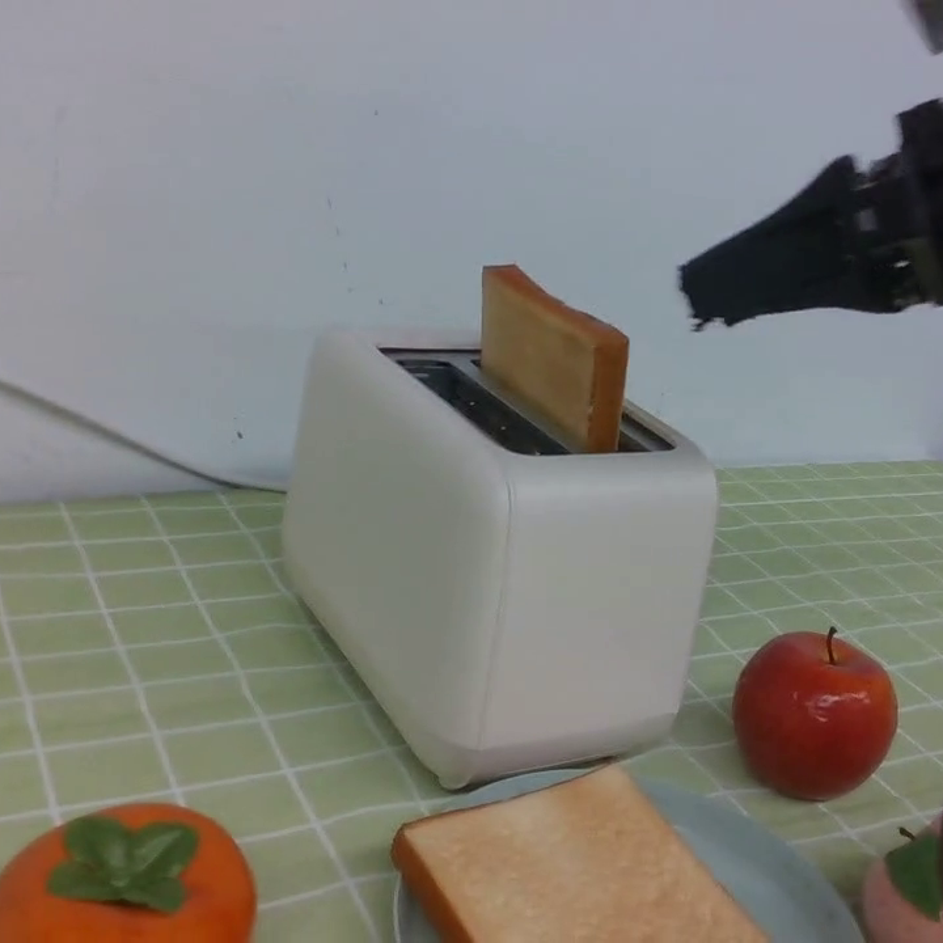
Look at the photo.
Identify which is larger in the physical world, the red apple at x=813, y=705 or the white bread machine at x=494, y=554.
The white bread machine.
Which way, up or down in the image, would the plate at x=773, y=882 have to slide to end up at the red apple?
Up.
Judging by the photo, is the plate at x=773, y=882 more to the left or more to the right than the white bread machine at x=494, y=554?
Right.
As the image shows it, is the slice left or right of the red apple?
Left.
In the image, to move the white bread machine at x=494, y=554 to the red apple, is the direction down or up?
Down.
